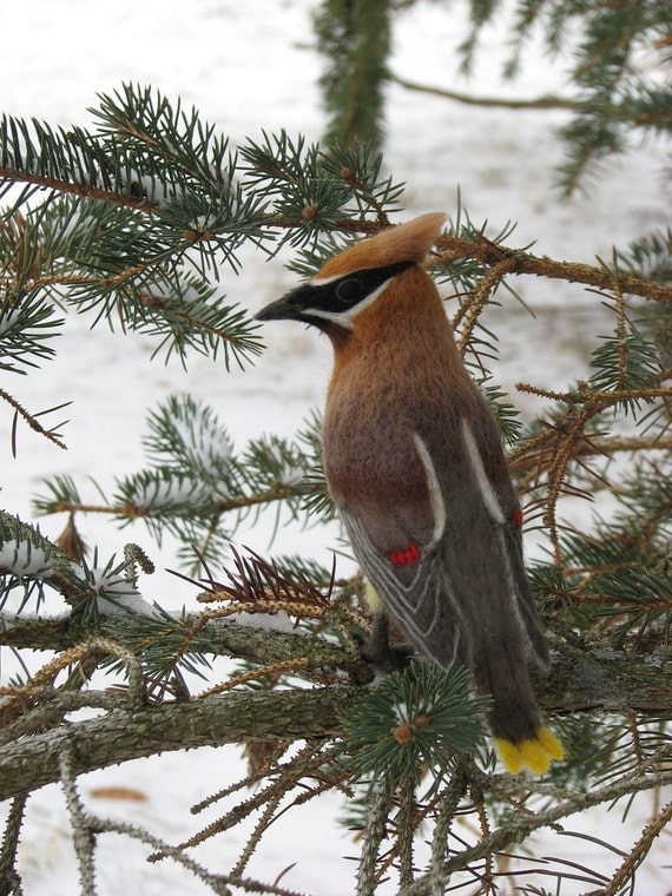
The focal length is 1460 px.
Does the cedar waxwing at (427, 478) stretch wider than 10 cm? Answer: Nope.
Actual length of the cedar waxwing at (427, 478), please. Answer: 15.5 cm.
